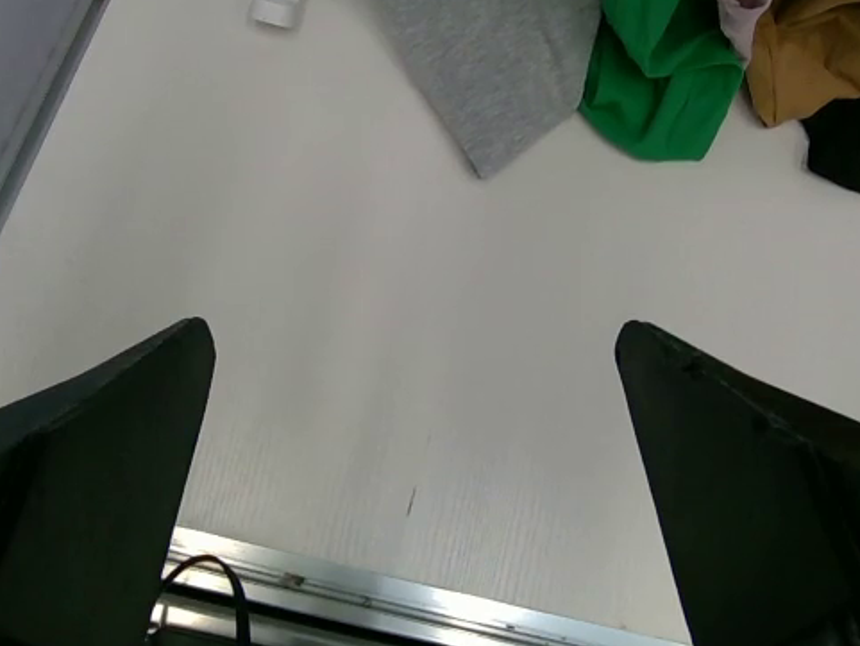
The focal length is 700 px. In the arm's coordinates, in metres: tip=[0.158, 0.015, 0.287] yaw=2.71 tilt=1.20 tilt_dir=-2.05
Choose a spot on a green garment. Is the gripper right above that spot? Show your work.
Green garment: at (664, 79)
Where the gripper would land: (362, 432)
Gap right in the picture ≈ 0.194 m
Gap up in the picture ≈ 0.235 m
Picture right, in the arm's axes = (cos(yaw), sin(yaw)) = (cos(2.71), sin(2.71)) = (-0.908, 0.418)
Picture up, in the arm's axes = (-sin(yaw), cos(yaw)) = (-0.418, -0.908)
Move = gap right × picture right + gap up × picture up = 0.194 × (-0.908, 0.418) + 0.235 × (-0.418, -0.908) = (-0.274, -0.132) m
Target = tip + move = (0.158, 0.015) + (-0.274, -0.132) = (-0.116, -0.117) m
Length of the move = √((-0.274)² + (-0.132)²) = 0.304 m
Lined up (within 0.02 m)? 0.304 ≥ 0.02, so no
